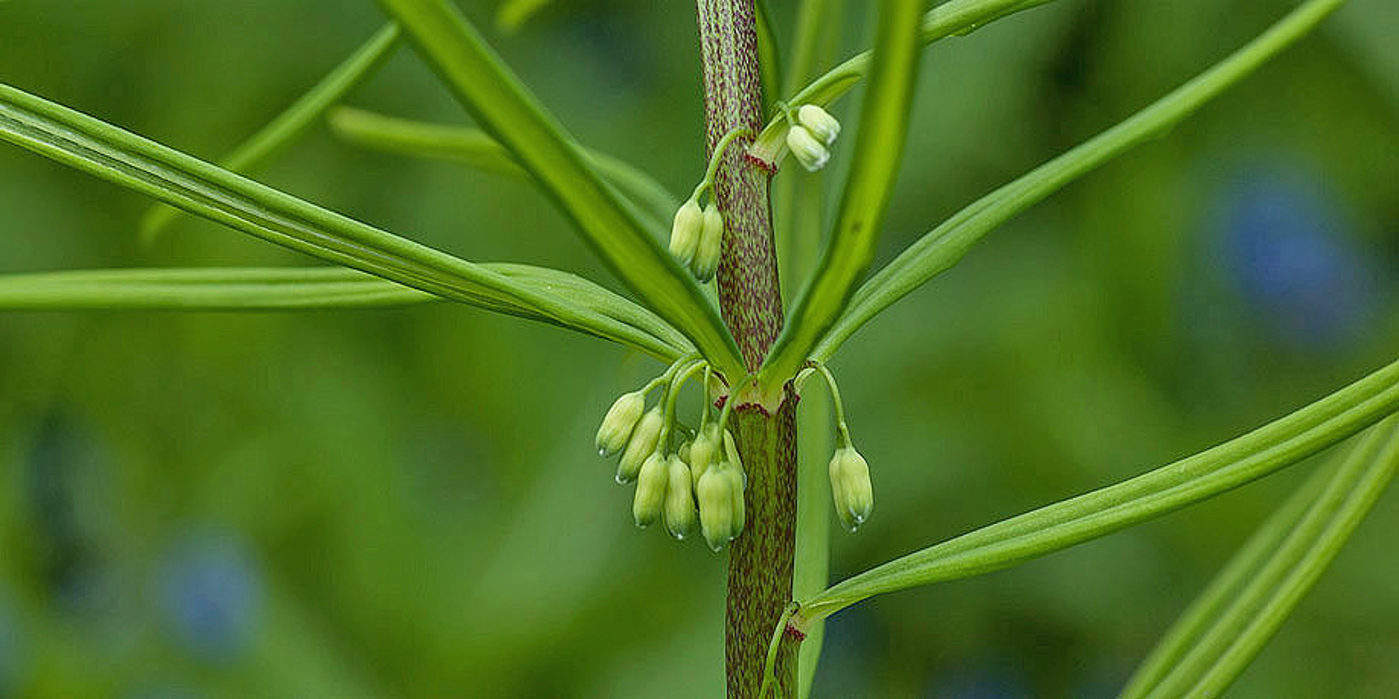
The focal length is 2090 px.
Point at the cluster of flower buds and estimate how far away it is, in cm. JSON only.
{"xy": [680, 468], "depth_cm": 21.4}
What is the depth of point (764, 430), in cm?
21.0
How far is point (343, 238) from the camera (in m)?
0.187
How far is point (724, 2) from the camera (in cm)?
20.6
